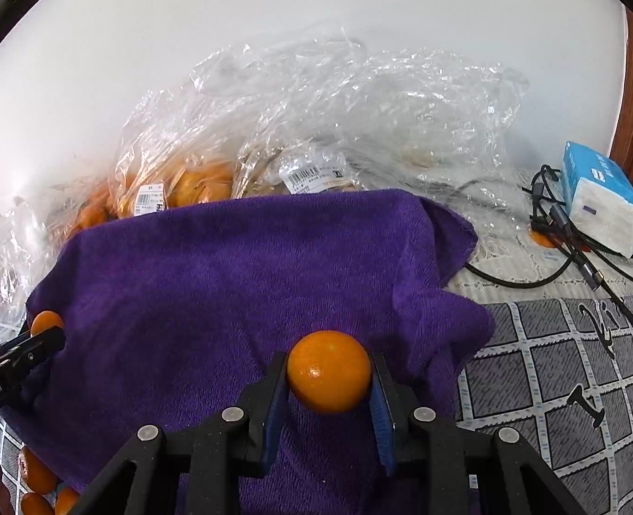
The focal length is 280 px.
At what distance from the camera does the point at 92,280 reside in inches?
8.35

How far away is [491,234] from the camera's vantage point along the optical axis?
0.19 meters

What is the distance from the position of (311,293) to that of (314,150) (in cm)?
12.2

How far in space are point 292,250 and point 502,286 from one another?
0.15m

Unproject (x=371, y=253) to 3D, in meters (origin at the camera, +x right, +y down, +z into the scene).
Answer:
(0.035, -0.003, 0.180)

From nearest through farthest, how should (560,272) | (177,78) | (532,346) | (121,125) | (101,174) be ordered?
(532,346)
(560,272)
(177,78)
(121,125)
(101,174)

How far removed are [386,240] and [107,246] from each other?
0.25 m

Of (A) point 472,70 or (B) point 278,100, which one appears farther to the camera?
(B) point 278,100

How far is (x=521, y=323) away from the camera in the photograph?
0.13m

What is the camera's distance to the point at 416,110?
0.717 ft

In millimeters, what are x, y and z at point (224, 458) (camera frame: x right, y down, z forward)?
(-23, 48, 53)

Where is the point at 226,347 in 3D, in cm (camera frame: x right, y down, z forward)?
(-5.2, 5.0, 15.1)

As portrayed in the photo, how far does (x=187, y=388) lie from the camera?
13.5 centimetres

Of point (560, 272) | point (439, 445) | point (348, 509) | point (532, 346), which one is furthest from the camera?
point (560, 272)

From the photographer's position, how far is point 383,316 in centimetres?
15.0

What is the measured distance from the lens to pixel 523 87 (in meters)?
0.18

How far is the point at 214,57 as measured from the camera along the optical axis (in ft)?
0.77

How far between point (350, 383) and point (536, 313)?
132mm

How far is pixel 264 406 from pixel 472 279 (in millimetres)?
154

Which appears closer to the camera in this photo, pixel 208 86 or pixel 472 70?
pixel 472 70

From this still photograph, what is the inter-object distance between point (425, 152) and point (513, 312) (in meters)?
0.17

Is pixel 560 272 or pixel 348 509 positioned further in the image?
pixel 560 272

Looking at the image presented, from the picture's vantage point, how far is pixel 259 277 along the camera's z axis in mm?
186
